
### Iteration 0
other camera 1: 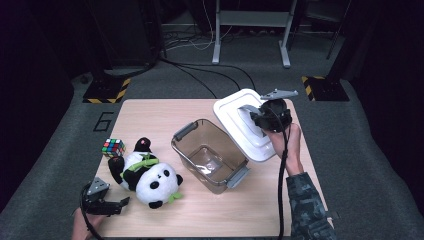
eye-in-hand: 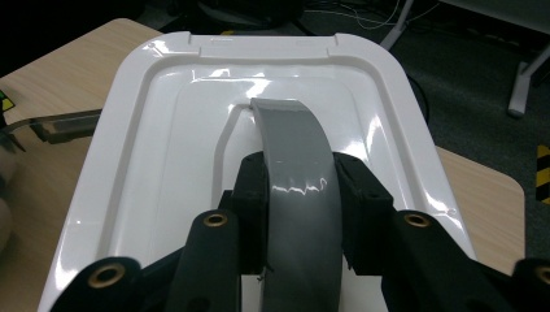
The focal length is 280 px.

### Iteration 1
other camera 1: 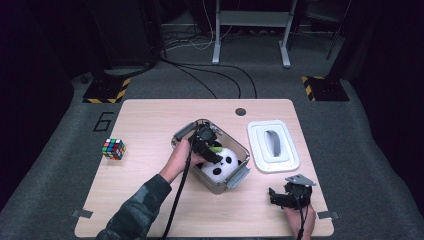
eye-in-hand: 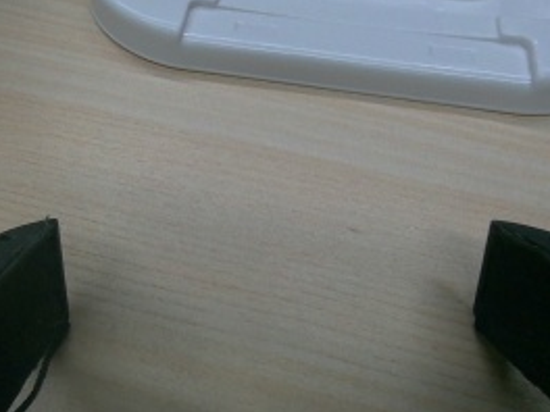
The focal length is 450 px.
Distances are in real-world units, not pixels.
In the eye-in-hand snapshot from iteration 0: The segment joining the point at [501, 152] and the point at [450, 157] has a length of 113.0 cm.
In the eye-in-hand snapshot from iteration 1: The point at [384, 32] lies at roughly 13.1 cm from the camera.
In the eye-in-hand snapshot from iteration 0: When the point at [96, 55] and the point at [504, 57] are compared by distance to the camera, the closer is the point at [96, 55].
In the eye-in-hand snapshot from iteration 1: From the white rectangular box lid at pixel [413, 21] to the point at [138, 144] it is 8.9 cm.
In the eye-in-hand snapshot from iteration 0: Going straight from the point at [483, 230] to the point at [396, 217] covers 37.5 cm.
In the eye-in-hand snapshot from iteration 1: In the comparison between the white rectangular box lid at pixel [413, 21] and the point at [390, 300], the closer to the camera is the point at [390, 300].
